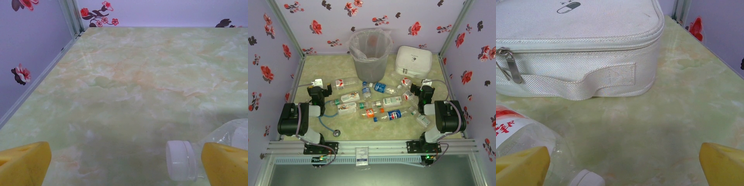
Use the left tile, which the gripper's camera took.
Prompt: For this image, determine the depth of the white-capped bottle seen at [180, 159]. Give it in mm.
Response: ~118 mm.

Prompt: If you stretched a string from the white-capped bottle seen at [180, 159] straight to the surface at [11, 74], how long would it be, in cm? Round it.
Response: ~33 cm.

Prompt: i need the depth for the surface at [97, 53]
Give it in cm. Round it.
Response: ~33 cm.

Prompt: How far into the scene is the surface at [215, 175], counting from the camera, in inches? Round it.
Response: ~3 in.

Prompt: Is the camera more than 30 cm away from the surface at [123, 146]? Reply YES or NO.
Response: NO.

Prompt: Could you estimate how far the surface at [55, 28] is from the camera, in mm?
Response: ~397 mm.

